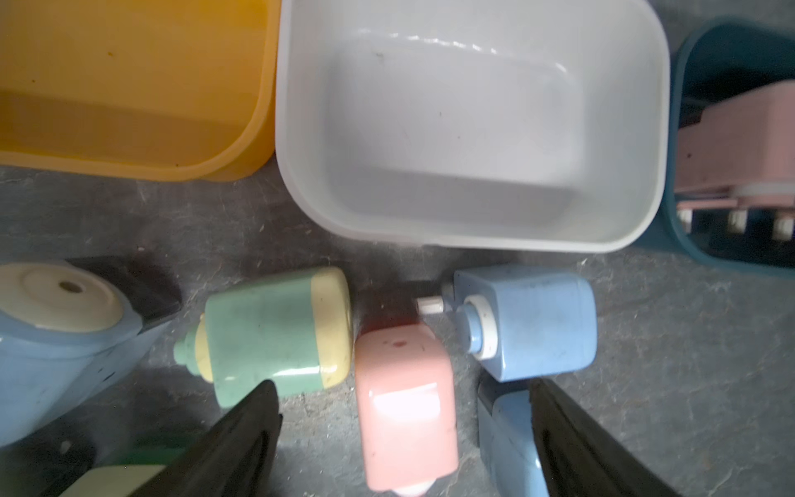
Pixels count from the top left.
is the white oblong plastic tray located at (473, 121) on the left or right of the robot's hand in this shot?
right
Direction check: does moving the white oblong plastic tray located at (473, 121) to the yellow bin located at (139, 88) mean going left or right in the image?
left
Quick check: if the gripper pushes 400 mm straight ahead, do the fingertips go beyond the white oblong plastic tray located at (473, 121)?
Yes.
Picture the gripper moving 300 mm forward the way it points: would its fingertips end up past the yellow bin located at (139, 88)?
Yes.
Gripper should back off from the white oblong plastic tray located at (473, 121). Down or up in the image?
down
